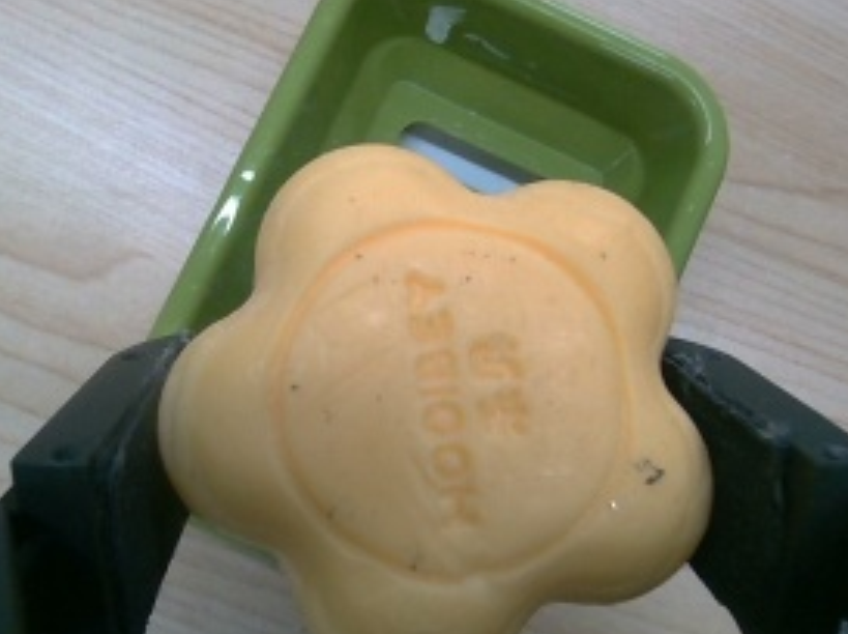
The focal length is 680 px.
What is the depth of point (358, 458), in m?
0.065
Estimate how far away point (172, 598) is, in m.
0.161
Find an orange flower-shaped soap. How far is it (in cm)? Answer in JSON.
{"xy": [427, 430], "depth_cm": 6.5}
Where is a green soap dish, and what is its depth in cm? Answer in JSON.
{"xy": [467, 73], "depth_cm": 15.9}
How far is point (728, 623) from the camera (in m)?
0.165
